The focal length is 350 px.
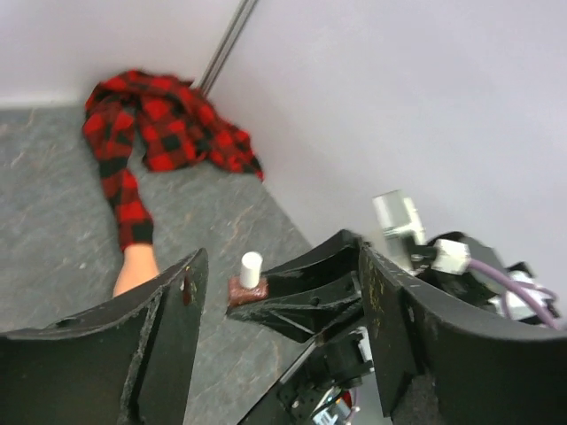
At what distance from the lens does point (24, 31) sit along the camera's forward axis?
0.585 meters

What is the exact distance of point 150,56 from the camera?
801mm

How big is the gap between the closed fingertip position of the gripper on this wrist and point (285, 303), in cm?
15.2

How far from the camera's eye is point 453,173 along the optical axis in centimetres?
71.4

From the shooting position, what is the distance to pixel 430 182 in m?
0.748

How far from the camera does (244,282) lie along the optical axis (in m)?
0.284

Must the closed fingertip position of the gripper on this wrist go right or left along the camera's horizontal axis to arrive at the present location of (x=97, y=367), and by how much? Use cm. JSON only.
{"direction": "left", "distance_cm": 3.4}

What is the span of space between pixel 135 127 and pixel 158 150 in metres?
0.103

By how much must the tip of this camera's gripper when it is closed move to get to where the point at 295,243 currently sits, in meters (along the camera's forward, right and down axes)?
(0.727, 0.019, 0.057)

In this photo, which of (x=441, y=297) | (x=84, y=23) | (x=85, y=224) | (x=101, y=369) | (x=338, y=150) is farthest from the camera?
(x=338, y=150)

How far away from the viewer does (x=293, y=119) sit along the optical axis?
0.893 metres

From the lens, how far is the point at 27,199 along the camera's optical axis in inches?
22.22

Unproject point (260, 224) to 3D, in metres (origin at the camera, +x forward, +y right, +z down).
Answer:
(0.844, -0.067, 0.026)

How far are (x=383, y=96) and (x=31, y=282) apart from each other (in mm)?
723

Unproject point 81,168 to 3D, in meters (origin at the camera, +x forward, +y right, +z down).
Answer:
(0.653, -0.392, -0.086)

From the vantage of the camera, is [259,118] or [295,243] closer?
[295,243]

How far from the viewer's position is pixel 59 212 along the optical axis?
0.581 m

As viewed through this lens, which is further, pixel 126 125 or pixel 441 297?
pixel 126 125

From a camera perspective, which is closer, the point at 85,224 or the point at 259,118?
the point at 85,224

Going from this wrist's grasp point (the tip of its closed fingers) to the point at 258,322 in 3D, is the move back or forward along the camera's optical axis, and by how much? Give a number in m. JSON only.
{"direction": "forward", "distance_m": 0.159}

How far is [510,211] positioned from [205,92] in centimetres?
83.7

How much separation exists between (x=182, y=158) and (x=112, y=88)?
0.208m

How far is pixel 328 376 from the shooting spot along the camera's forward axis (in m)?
0.624

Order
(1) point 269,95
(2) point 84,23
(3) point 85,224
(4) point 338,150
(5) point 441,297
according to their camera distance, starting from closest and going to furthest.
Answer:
(5) point 441,297, (3) point 85,224, (2) point 84,23, (4) point 338,150, (1) point 269,95

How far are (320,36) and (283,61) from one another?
0.379 ft

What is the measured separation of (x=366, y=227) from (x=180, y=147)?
0.478 metres

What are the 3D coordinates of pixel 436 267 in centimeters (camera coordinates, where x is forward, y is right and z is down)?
(24.9, 10.6, 3.9)
